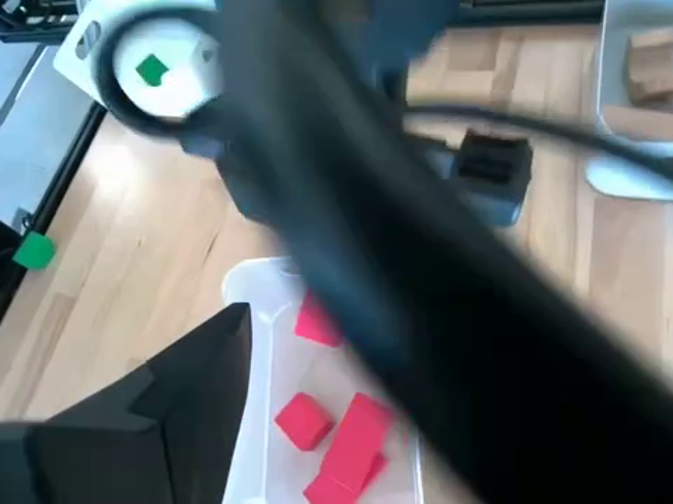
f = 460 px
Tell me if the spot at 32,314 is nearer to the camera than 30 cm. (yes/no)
no
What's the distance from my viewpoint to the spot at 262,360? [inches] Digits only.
15.5
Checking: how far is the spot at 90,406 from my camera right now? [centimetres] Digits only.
5.9
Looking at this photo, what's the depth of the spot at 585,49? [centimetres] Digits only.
43.5
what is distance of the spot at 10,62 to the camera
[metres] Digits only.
1.966
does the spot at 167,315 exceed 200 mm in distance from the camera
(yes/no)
yes
